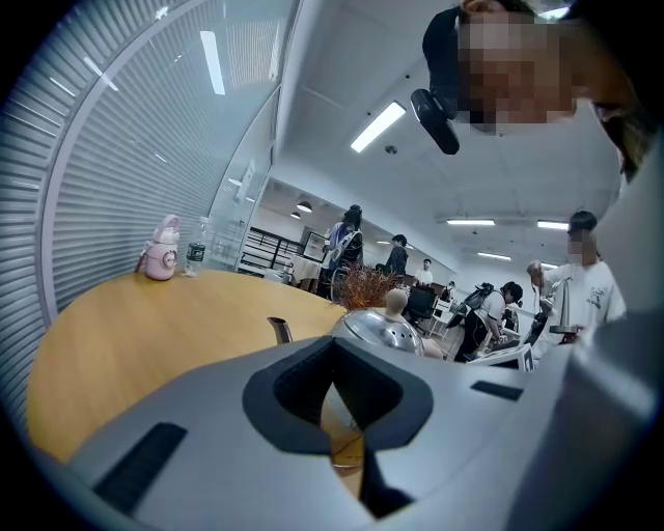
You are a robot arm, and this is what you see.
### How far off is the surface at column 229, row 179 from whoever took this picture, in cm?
about 114.4 centimetres

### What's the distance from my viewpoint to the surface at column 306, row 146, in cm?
about 312.4 centimetres

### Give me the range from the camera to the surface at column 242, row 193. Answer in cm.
about 167.9 centimetres

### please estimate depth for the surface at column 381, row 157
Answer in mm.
about 3253 millimetres

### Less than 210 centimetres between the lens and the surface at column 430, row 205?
no

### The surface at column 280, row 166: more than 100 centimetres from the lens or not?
yes

